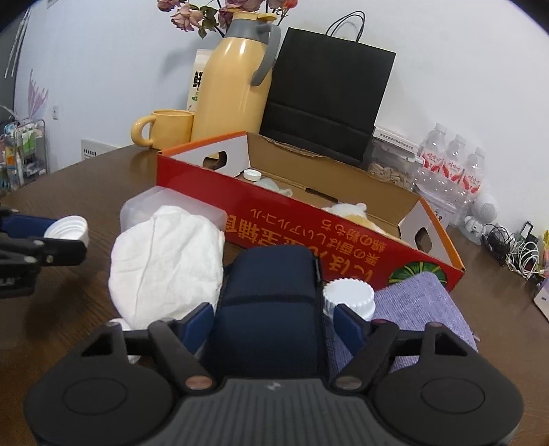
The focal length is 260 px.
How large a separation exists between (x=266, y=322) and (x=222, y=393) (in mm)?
92

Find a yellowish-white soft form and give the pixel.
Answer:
[347, 211]

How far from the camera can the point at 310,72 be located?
1.503 feet

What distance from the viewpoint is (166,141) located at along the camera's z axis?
450mm

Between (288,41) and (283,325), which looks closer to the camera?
(283,325)

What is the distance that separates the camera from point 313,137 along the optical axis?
20.49 inches

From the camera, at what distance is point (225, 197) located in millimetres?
226

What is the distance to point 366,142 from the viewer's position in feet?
1.576

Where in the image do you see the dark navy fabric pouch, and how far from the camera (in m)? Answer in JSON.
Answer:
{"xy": [270, 308], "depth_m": 0.150}

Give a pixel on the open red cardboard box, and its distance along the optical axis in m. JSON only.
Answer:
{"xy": [308, 233], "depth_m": 0.220}

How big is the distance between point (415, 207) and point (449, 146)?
300 mm

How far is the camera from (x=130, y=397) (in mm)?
44

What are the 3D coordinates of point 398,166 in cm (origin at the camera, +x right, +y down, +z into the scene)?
(26.0, -16.9, 47.5)

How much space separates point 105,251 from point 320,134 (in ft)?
1.558

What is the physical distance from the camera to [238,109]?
0.413 meters

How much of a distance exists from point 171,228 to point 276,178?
297mm

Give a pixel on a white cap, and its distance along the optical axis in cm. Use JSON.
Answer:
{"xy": [252, 175], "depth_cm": 40.7}

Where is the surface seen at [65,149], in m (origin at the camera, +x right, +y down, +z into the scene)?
(-1.183, -0.549, 0.993)

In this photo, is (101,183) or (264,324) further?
(101,183)

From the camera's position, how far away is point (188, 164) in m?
0.222
